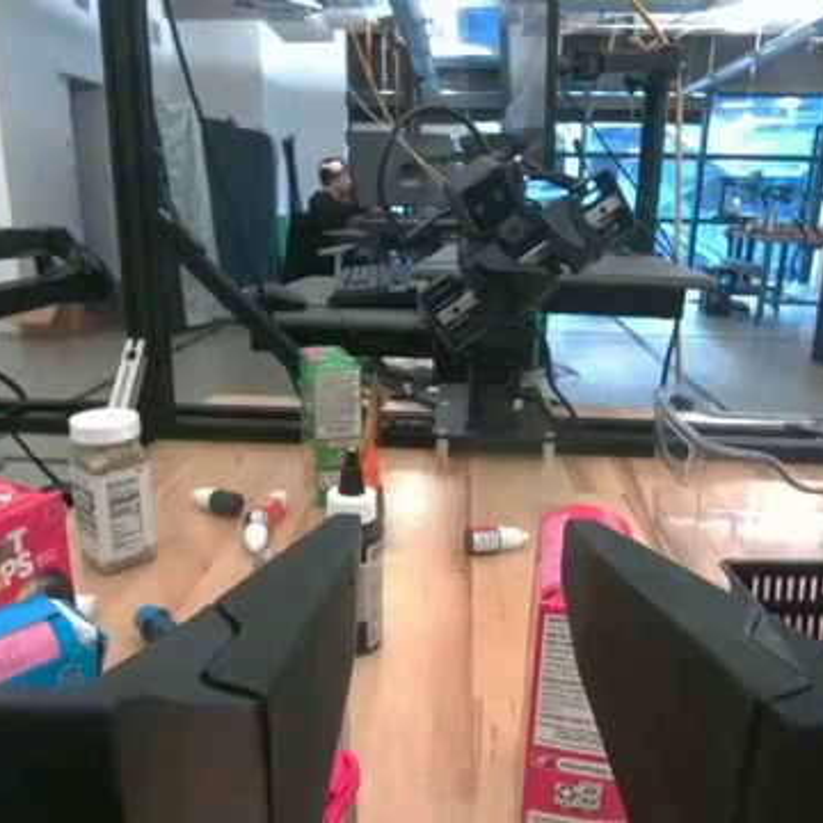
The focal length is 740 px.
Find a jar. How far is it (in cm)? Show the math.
Pixel: (117, 538)
Opposite edges: (104, 410), (119, 567)
Apparent span = √((119 - 104)² + (567 - 410)²) = 158 px
True span ≈ 10.9 cm
Depth = focal length × true span / apparent span = 740 × 10.9 / 158 = 51.1 cm
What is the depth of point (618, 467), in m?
0.73
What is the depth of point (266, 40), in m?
4.79
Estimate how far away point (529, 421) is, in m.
0.77
